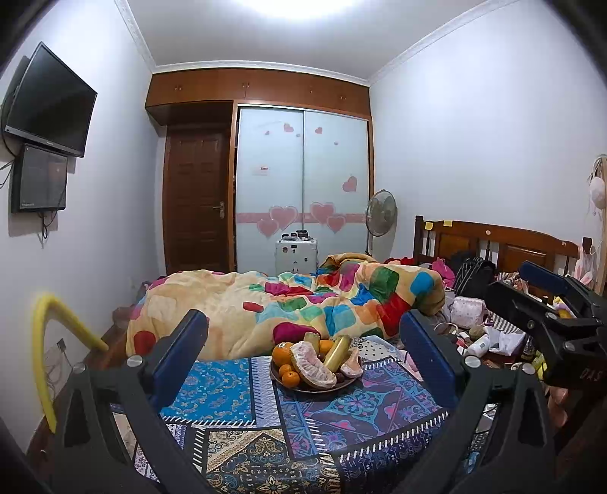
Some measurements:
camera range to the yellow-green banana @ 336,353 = 43 cm
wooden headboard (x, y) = 492,243
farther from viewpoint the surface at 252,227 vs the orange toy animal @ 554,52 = orange toy animal not found
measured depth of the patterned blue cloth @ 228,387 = 38 cm
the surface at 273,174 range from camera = 226 cm
